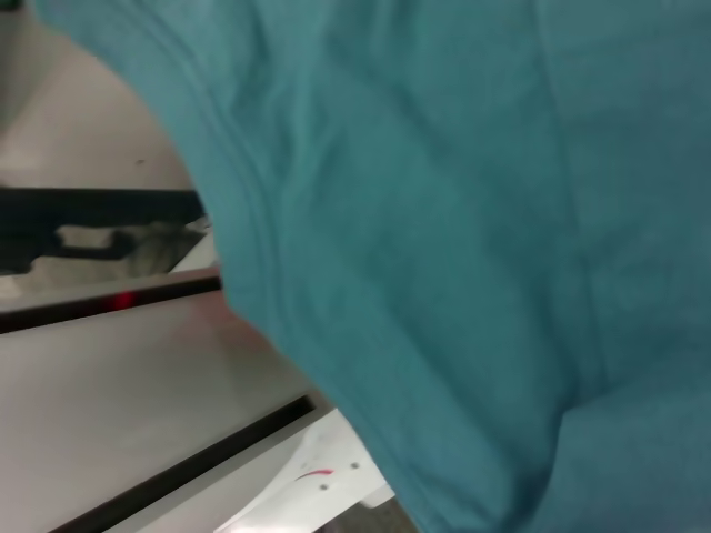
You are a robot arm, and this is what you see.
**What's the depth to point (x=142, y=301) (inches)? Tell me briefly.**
That's 20.7 inches.

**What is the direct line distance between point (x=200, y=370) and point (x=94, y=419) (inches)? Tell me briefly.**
Just about 3.7 inches.

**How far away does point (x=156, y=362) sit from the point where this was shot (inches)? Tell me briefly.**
Around 18.0 inches.

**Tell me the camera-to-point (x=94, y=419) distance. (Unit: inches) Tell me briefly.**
15.4 inches from the camera.

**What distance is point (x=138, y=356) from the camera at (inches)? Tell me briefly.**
I'd say 17.8 inches.

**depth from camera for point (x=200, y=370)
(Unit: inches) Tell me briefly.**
About 18.7 inches from the camera.

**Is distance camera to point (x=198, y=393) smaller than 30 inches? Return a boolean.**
True

